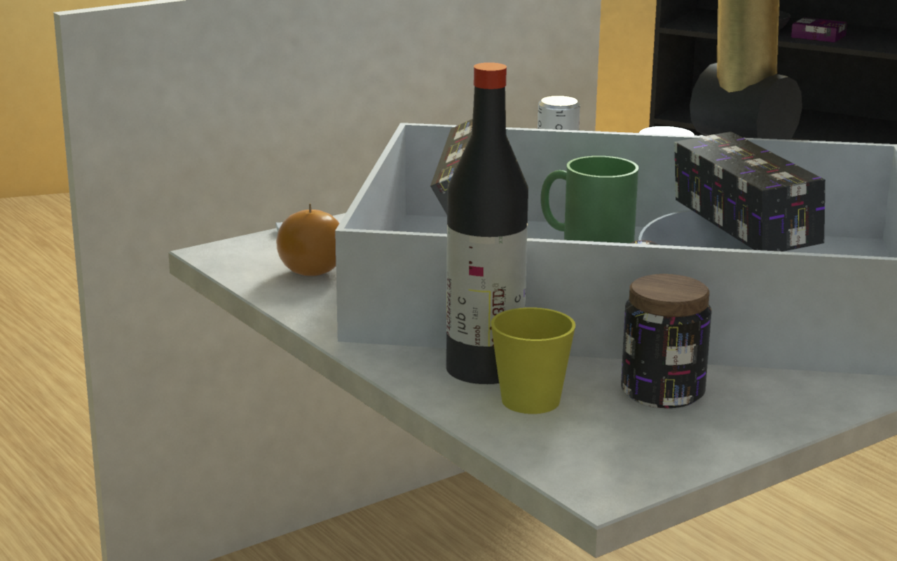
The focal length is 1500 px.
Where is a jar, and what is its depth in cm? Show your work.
Pixel: (666, 341)
Edge pixels: (661, 407), (670, 274)
Size in pixels = sqrt((670 - 661)**2 + (407 - 274)**2) = 133 px
True size ~ 12.5 cm
Distance from the camera = focal length * true size / size in pixels = 1500 * 12.5 / 133 = 141.0 cm
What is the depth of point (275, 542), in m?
2.316
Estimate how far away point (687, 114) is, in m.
3.169
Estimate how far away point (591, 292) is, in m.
1.478
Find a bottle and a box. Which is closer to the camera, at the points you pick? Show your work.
Bottle: pixel (484, 234), depth ~ 138.6 cm
Box: pixel (750, 192), depth ~ 155.9 cm
Comparison: 138.6 < 155.9
Answer: bottle
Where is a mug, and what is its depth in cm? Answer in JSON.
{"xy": [596, 200], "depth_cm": 169.9}
